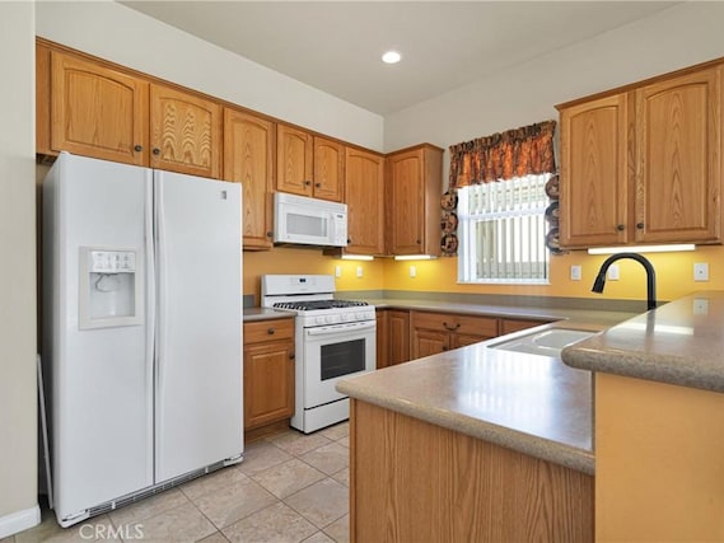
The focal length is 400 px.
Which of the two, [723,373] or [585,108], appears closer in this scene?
[723,373]

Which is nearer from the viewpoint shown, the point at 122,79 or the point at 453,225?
the point at 122,79

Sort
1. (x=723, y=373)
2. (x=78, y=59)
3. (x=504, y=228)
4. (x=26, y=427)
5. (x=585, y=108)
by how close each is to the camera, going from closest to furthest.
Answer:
(x=723, y=373) → (x=26, y=427) → (x=78, y=59) → (x=585, y=108) → (x=504, y=228)

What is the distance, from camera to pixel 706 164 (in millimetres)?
2198

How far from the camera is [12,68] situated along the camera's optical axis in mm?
1765

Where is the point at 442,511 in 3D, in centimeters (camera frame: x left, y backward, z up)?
(-16, -82, -49)

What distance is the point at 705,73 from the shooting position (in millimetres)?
2196

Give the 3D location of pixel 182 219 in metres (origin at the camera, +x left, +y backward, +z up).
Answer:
(0.95, -2.10, 0.28)

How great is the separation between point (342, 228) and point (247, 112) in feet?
3.92

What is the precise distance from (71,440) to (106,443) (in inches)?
5.5

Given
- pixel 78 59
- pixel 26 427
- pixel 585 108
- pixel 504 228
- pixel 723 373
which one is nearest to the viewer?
pixel 723 373

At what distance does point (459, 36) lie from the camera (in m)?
2.86

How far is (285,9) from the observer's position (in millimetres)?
2560

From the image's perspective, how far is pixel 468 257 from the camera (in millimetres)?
3745

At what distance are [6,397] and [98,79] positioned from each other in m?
1.74

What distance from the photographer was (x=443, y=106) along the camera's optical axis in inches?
150

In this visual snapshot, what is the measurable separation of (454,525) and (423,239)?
3.01 meters

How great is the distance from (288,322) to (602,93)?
8.41ft

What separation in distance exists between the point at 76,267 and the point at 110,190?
39 centimetres

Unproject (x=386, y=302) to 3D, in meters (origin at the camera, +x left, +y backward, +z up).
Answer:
(-0.24, -4.00, -0.31)

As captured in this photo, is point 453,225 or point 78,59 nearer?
point 78,59

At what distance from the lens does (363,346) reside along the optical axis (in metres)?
3.20

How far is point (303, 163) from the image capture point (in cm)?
331
